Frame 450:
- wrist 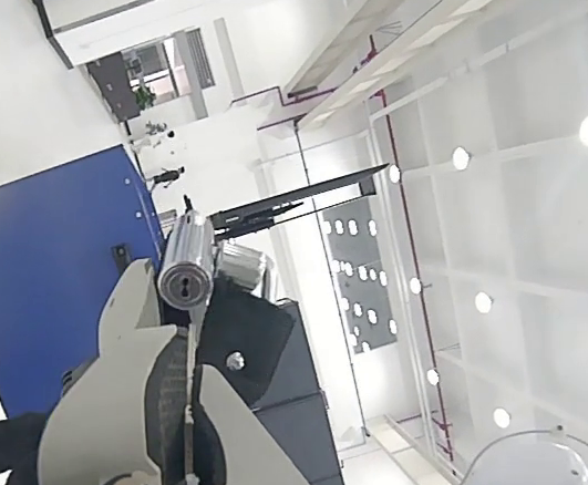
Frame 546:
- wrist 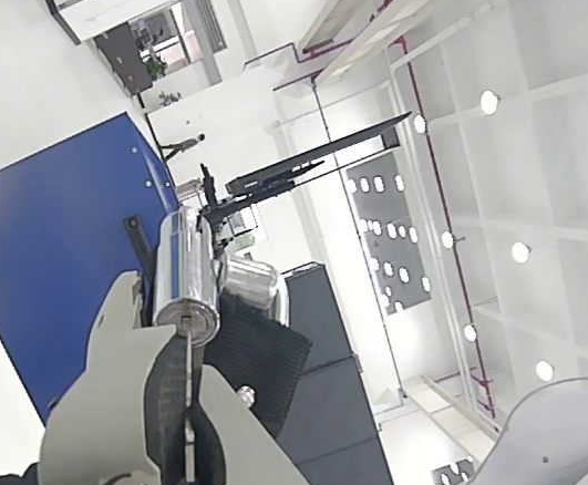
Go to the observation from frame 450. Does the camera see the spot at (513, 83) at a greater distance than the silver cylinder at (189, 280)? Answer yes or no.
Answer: yes
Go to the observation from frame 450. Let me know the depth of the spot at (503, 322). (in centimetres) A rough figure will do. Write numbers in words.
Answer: six hundred forty-eight centimetres
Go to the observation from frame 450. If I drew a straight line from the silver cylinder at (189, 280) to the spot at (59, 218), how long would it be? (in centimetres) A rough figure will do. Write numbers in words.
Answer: sixty-seven centimetres
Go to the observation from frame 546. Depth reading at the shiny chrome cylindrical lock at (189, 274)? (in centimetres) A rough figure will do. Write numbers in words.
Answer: fifteen centimetres
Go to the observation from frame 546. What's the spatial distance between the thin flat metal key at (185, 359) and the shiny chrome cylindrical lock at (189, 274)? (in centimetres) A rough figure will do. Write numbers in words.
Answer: three centimetres
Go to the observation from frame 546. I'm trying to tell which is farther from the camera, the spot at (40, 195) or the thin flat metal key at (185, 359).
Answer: the spot at (40, 195)
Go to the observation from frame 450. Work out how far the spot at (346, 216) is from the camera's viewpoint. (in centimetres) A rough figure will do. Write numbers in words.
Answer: seven hundred sixty-seven centimetres
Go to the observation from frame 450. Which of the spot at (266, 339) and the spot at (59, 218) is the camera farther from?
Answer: the spot at (59, 218)
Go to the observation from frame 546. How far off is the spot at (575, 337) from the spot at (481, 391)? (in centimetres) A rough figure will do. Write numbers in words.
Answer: one hundred sixty-six centimetres
